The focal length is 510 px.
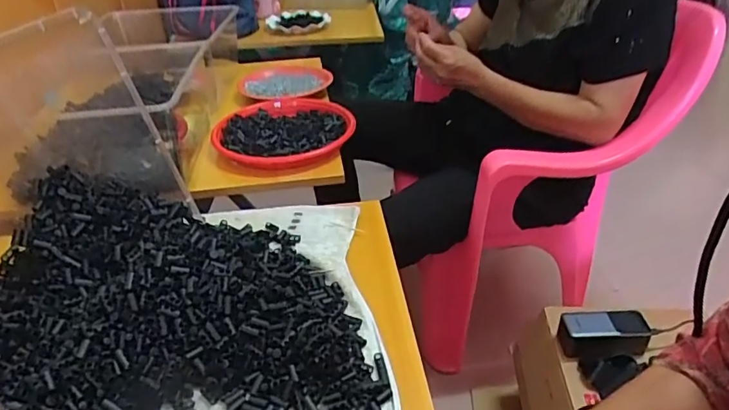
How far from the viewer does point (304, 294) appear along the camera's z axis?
554 mm

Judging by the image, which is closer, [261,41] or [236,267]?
[236,267]

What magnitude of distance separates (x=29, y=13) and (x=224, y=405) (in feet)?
3.469

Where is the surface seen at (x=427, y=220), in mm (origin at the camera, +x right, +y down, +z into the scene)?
(117, 29, 952)

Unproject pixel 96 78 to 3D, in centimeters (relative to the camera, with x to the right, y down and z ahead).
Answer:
(-58.1, -27.5, 111.6)

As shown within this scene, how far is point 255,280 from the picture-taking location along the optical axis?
1.749ft

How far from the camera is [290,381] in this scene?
46.1 centimetres

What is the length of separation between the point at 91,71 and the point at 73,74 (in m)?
0.048

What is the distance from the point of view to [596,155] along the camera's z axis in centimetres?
83.8

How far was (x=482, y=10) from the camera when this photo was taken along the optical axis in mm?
1101

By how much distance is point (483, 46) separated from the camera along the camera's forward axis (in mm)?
1018

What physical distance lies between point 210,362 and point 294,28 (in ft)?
3.666

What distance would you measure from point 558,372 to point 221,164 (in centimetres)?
63.9

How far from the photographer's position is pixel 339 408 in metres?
0.450

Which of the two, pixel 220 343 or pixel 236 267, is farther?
pixel 236 267

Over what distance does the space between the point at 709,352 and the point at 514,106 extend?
1.898 feet

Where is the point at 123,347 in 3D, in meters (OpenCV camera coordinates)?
(-0.216, 0.127, 0.461)

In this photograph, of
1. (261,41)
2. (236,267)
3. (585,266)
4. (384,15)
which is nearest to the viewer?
(236,267)

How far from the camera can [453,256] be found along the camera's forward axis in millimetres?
949

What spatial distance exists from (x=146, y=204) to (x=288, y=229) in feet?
0.582

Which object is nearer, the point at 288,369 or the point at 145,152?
the point at 288,369

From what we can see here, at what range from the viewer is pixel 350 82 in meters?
1.883

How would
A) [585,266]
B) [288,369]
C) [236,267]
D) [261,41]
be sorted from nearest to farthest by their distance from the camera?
[288,369] → [236,267] → [585,266] → [261,41]
